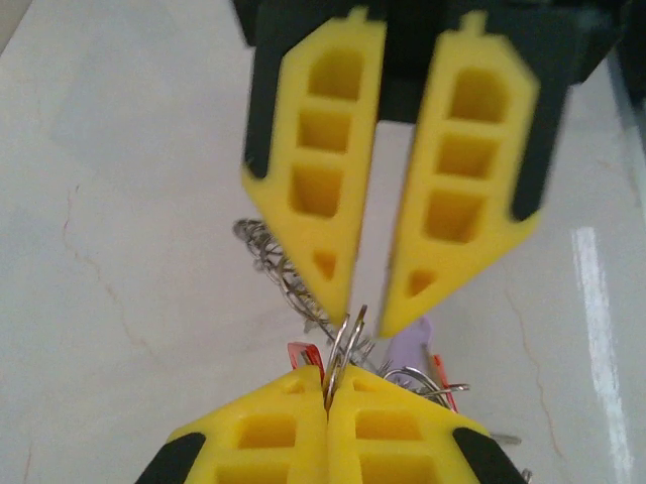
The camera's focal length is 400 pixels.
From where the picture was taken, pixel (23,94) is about 488 mm away.
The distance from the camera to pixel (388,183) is 310 mm.
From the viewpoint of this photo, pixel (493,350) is 244 mm away.
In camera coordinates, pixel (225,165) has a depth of 359 mm.
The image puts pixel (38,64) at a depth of 508 mm.
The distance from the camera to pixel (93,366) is 308 mm.
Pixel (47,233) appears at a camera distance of 379 mm.
